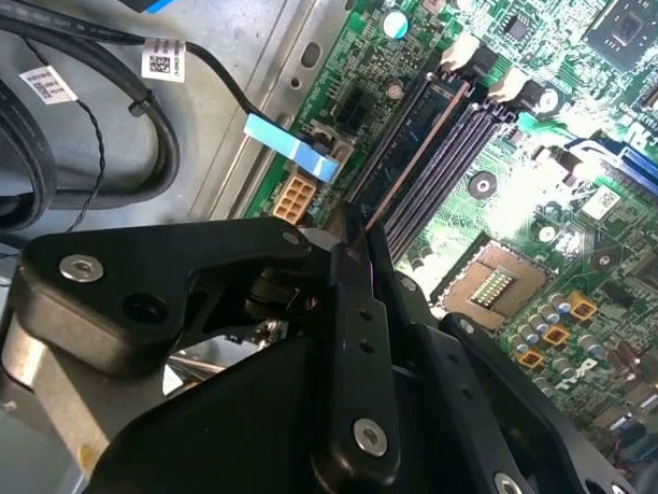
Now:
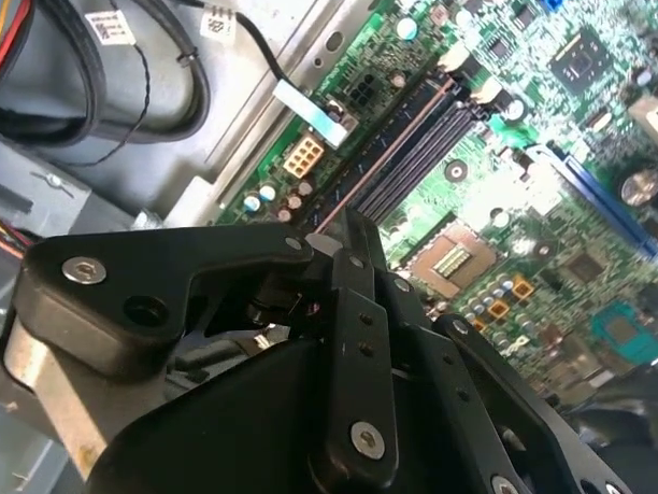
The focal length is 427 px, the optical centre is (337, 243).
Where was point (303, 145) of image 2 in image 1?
[292, 186]
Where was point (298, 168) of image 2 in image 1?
[290, 213]
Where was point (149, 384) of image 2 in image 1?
on the gripper
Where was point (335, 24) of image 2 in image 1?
[309, 33]
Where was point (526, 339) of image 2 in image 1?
[593, 362]
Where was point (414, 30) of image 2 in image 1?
[405, 25]
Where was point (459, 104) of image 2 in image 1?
[475, 107]
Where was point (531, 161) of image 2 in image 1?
[577, 161]
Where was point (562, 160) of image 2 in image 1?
[617, 154]
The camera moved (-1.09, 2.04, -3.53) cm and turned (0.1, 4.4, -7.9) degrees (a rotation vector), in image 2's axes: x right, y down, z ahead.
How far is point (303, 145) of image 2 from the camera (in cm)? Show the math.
Match in image 1: (292, 186)
Lens distortion: small
Corrected for the turn = (292, 186) rotated by (-0.1, -4.4, 7.9) degrees = (267, 178)
Parallax in x = 267 - 303 = -36 px
Pixels from centre = 267 - 337 = -70 px
Depth = (focal length * move right - pixels from centre * move ahead) / parallax = (427 * (-1.09) - (-70) * (-3.53)) / (-36) = (-465.43 - 247.1) / (-36) = -712.53 / (-36) = 19.8 cm
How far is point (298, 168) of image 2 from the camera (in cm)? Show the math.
Match in image 1: (290, 213)
Lens distortion: small
Corrected for the turn = (290, 213) rotated by (-0.1, -4.4, 7.9) degrees = (261, 205)
Parallax in x = 261 - 298 = -37 px
Pixels from centre = 261 - 337 = -76 px
Depth = (focal length * move right - pixels from centre * move ahead) / parallax = (427 * (-1.09) - (-76) * (-3.53)) / (-37) = (-465.43 - 268.28) / (-37) = -733.71 / (-37) = 19.8 cm
